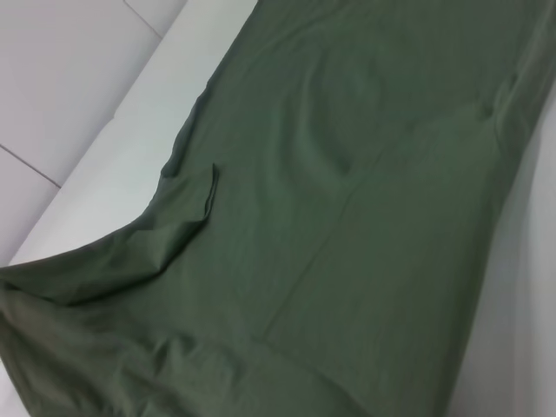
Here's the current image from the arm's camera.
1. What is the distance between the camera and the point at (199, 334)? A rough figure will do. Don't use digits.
forty-two centimetres
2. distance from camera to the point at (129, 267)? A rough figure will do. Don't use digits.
fifty-five centimetres
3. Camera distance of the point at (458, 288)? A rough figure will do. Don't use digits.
thirty centimetres
